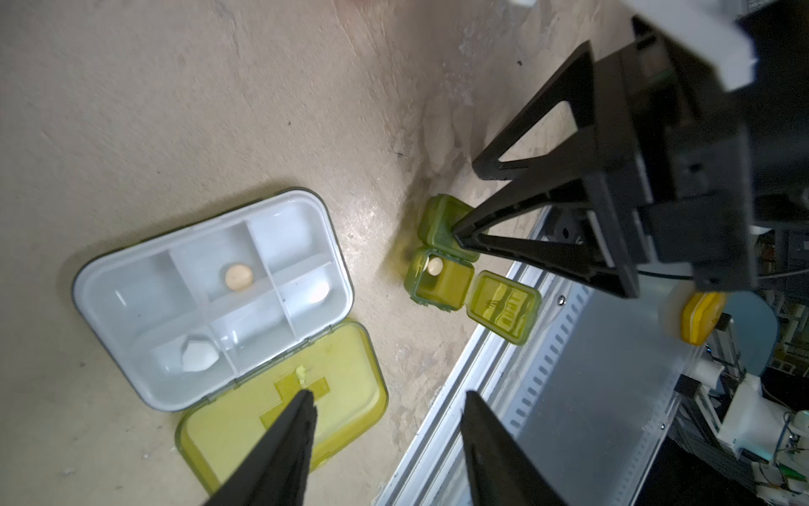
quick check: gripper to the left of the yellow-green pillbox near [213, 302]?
No

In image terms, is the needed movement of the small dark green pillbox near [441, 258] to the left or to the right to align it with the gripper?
left

